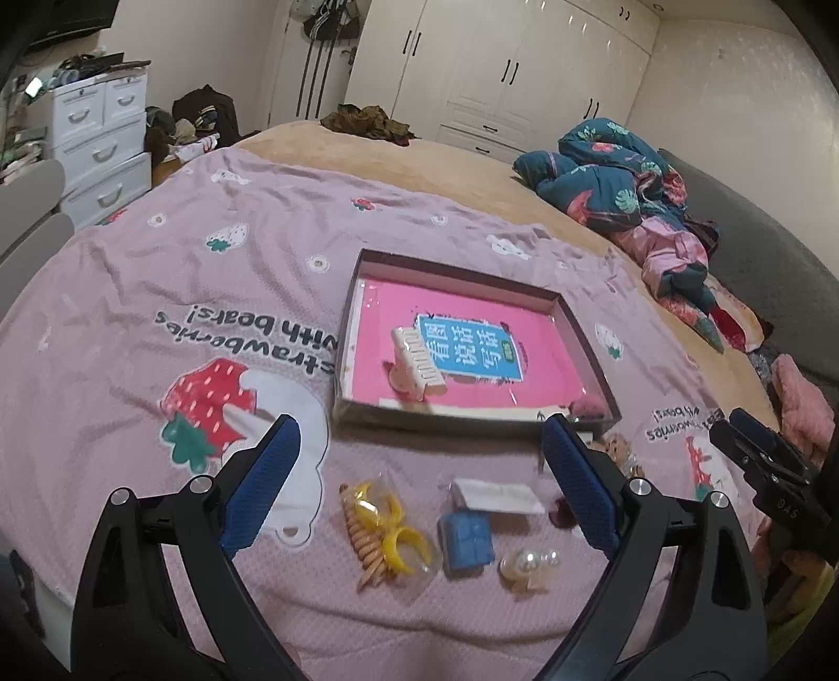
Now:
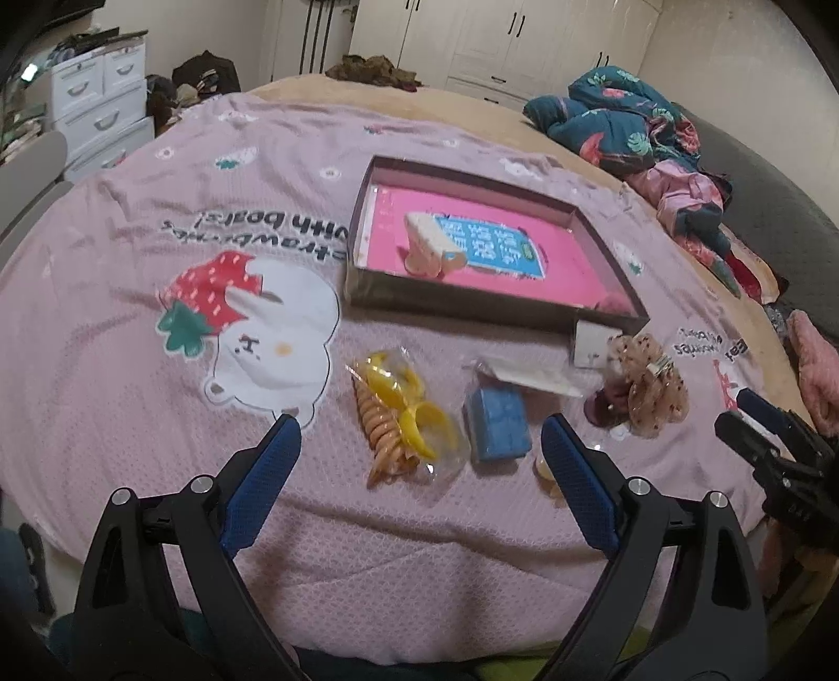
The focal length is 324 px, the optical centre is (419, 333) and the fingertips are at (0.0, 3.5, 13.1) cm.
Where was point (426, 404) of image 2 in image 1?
[405, 529]
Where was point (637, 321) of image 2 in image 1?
[610, 422]
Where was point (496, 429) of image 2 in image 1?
[464, 547]
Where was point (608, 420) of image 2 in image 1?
[570, 523]
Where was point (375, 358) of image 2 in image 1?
[361, 490]
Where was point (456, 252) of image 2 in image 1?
[437, 377]
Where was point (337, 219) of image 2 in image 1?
[325, 327]
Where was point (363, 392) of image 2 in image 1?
[352, 516]
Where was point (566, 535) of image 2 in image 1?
[520, 626]
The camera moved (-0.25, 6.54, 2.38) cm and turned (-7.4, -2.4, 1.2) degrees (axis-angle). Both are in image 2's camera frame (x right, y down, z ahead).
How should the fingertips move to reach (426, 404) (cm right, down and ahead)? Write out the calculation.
Match in image 1: (405, 529)
Lens distortion: too large to triangulate
Estimated depth ~ 17.7 cm
Right of the camera = (x - centre x) * depth / focal length = (426 - 419) * 17.7 / 324 = 0.4 cm
Down from the camera = (y - centre y) * depth / focal length = (404 - 333) * 17.7 / 324 = 3.9 cm
Offset = (right, down, depth) - fingertips = (0.4, 3.9, 17.7) - (0.0, 3.5, 13.1) = (0.4, 0.4, 4.6) cm
Between the fingers? no
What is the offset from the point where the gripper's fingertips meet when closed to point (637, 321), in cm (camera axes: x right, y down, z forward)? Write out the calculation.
Match in image 1: (610, 422)
Lens distortion: too large to triangulate
Estimated depth ~ 27.4 cm
Right of the camera ~ 22.2 cm
Down from the camera ~ -1.2 cm
Offset = (right, down, depth) - fingertips = (22.2, -1.2, 27.4) - (0.0, 3.5, 13.1) = (22.2, -4.7, 14.3) cm
Between the fingers? no
